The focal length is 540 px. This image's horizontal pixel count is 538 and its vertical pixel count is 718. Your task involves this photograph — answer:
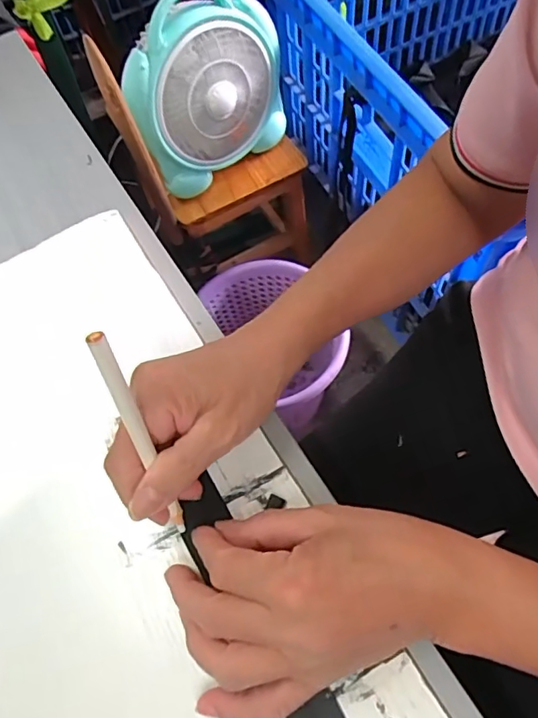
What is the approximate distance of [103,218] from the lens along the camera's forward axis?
424mm

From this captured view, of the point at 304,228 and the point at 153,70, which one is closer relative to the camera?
the point at 153,70

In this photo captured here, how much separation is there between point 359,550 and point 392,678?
81mm

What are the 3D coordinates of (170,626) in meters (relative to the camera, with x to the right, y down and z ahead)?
(-0.054, 0.146, 0.295)

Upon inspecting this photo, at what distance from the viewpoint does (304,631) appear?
0.774 ft

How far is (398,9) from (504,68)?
88.1 centimetres

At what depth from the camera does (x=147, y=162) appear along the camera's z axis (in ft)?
2.375

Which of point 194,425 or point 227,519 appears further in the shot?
point 227,519

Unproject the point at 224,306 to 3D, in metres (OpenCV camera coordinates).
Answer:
(-0.082, -0.097, 0.995)

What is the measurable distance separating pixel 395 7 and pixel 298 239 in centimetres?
46.7

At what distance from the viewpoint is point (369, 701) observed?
273 millimetres

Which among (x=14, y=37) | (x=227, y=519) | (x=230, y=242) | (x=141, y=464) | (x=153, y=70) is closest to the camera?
(x=141, y=464)

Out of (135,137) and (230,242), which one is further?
(230,242)

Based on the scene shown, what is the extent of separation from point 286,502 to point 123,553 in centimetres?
9.9

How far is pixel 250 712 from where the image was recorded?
0.851ft

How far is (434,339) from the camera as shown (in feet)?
1.637

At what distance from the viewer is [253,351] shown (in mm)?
303

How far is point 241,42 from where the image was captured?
79.1 cm

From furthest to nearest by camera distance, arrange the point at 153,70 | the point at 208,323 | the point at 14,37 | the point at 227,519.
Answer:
the point at 153,70
the point at 14,37
the point at 208,323
the point at 227,519

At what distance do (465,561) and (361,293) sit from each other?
17.0cm

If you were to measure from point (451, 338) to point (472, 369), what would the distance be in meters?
0.036

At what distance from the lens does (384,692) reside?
0.899 ft

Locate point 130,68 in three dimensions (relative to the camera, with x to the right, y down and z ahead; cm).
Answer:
(-16.8, -35.2, 65.6)
